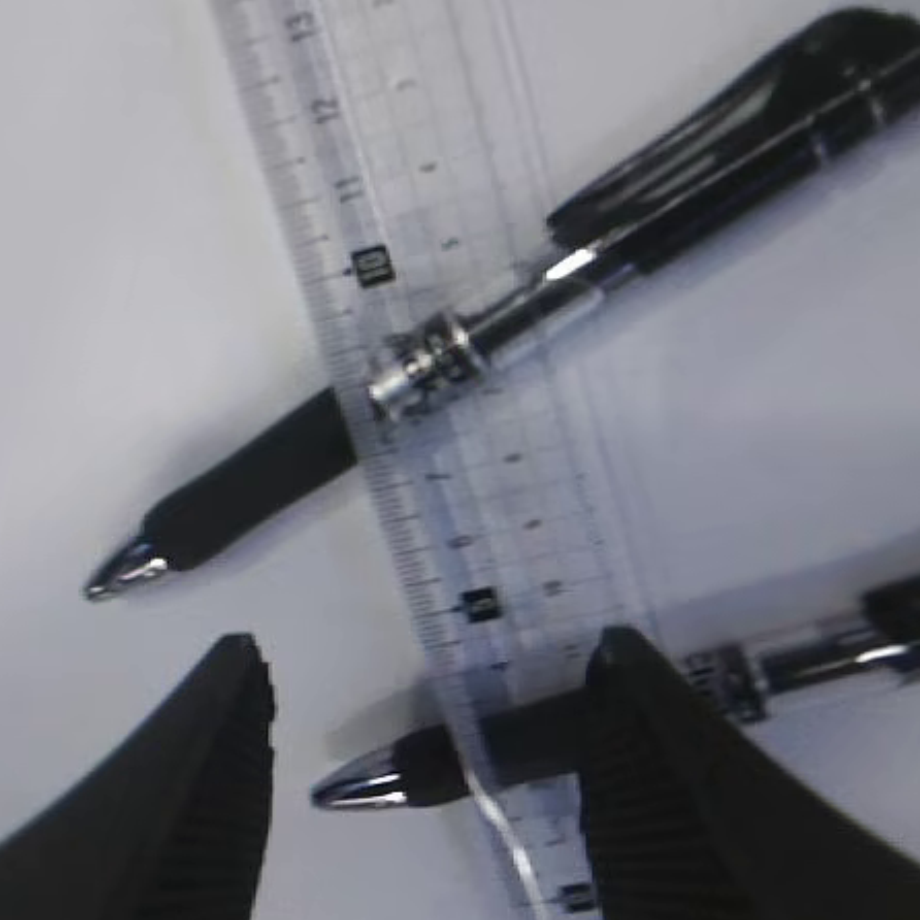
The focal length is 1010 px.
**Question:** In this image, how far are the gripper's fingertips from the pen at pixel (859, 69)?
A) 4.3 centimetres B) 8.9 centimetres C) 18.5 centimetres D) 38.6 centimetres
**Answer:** B) 8.9 centimetres

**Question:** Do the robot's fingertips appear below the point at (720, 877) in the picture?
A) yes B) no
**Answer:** B) no

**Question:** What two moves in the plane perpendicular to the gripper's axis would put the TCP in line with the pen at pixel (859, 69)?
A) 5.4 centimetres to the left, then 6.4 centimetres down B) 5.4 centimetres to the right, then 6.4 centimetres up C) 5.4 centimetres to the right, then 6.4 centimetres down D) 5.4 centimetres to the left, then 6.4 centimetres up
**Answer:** B) 5.4 centimetres to the right, then 6.4 centimetres up

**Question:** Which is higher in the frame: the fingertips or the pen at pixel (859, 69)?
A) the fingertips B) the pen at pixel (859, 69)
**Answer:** B) the pen at pixel (859, 69)

